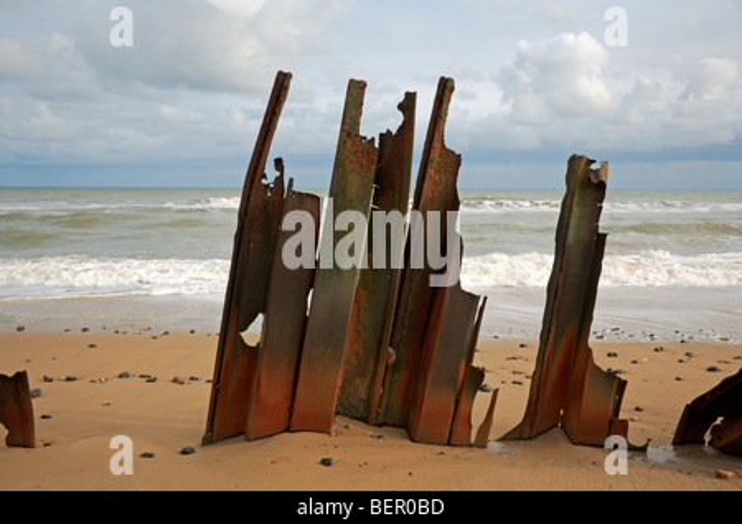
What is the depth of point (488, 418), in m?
4.172
